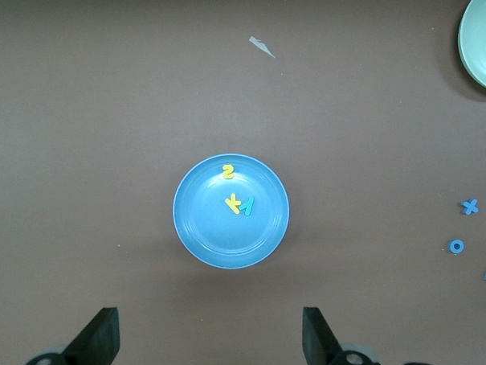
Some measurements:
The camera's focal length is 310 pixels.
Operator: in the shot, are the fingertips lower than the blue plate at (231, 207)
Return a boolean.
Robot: true
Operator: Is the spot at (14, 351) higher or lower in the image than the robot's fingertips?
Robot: lower
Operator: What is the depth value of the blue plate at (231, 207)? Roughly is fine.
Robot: 21 inches
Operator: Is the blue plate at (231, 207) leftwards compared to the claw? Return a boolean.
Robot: false
